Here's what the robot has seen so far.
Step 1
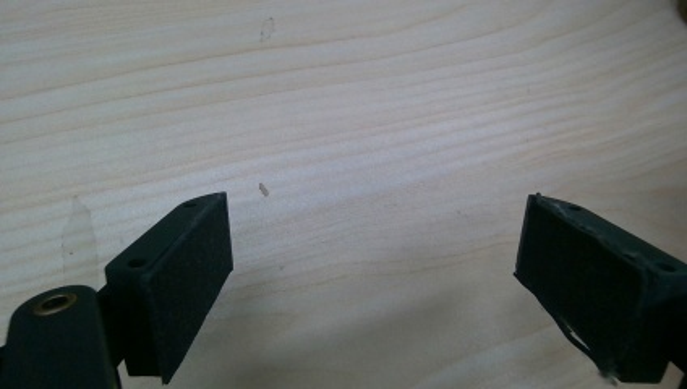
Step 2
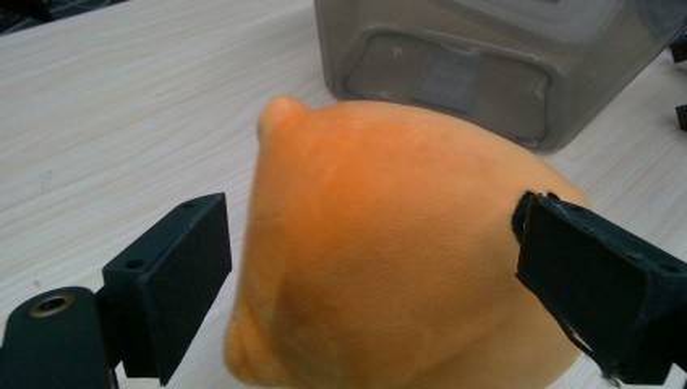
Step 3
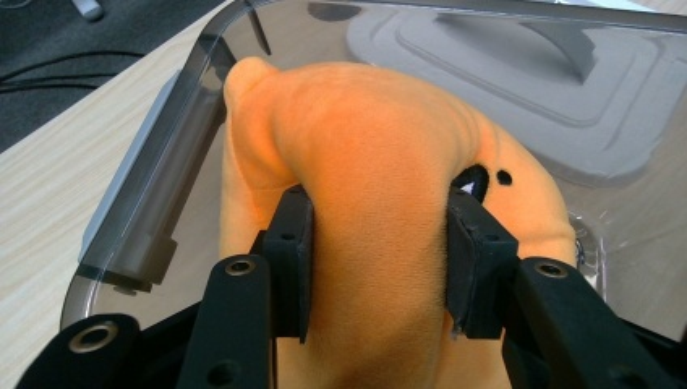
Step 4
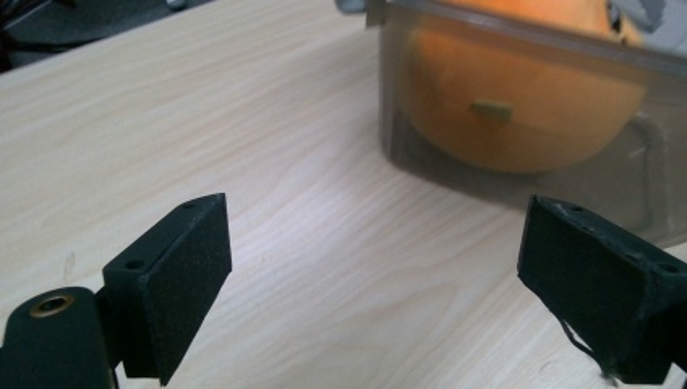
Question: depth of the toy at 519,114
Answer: 17.1 centimeters

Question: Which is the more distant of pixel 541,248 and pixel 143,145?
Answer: pixel 143,145

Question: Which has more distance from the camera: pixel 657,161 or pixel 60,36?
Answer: pixel 60,36

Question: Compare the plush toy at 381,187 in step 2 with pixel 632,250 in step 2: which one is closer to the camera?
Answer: pixel 632,250 in step 2

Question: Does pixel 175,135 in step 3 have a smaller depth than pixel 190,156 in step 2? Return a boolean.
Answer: true

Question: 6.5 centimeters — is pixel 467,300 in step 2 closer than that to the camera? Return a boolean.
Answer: false

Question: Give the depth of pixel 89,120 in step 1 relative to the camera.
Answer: 13.4 centimeters

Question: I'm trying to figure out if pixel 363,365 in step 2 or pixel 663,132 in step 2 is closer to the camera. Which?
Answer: pixel 363,365 in step 2

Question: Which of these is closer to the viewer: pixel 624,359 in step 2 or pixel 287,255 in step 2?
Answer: pixel 624,359 in step 2

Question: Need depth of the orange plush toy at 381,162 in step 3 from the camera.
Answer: 8.7 centimeters

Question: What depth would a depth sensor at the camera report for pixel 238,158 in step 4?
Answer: 25.8 centimeters

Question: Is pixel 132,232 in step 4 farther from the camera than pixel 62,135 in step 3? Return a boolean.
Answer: false

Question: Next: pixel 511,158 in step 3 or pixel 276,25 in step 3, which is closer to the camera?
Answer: pixel 511,158 in step 3

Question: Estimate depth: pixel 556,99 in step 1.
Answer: 15.5 centimeters

